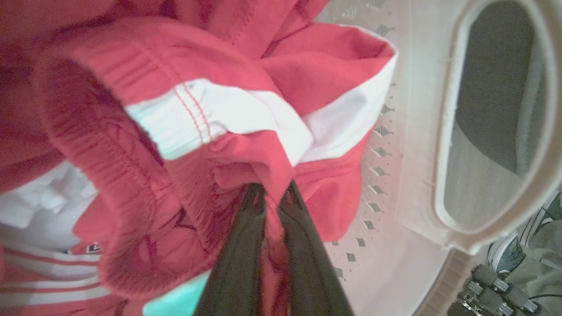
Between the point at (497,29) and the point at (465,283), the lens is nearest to the point at (497,29).
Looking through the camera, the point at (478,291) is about 24.4 cm away.
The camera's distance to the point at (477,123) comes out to 23.1 cm.
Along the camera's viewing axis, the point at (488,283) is 24.4 cm out.
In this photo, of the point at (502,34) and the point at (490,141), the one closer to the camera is the point at (502,34).
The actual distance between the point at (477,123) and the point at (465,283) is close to 20.0 cm.
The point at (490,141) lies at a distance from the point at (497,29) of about 11.5 cm.
